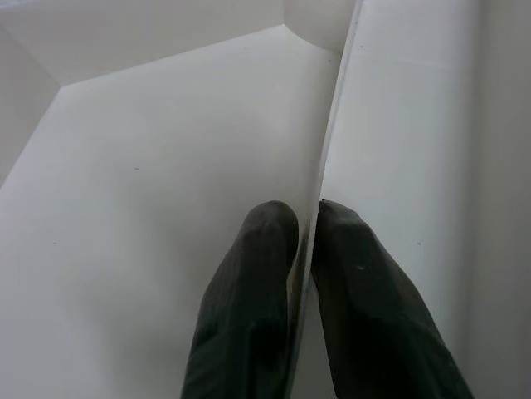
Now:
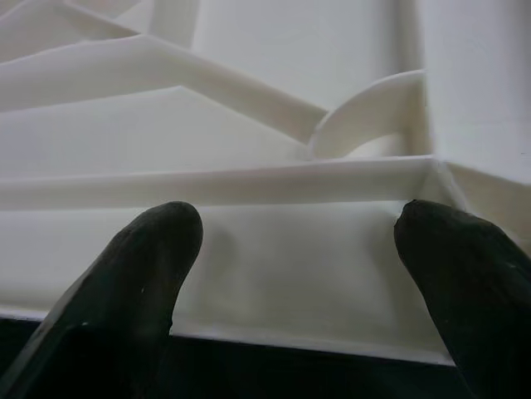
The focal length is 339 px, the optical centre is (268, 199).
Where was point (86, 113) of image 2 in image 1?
out of view
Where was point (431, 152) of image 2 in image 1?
moved
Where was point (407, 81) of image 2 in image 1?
moved
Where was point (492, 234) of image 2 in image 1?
on the gripper
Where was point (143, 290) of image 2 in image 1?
on the gripper
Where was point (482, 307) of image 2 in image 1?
on the gripper
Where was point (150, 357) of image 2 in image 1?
on the gripper
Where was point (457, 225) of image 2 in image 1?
on the gripper
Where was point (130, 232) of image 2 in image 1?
on the gripper
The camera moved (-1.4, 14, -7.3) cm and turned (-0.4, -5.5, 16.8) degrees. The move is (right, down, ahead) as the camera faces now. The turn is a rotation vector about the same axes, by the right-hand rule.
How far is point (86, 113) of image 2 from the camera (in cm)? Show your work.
In image 1: out of view, so can't triangulate
Depth ≈ 16.3 cm
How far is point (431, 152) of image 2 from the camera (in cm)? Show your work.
In image 1: it moved, so can't triangulate
Depth ≈ 10.0 cm
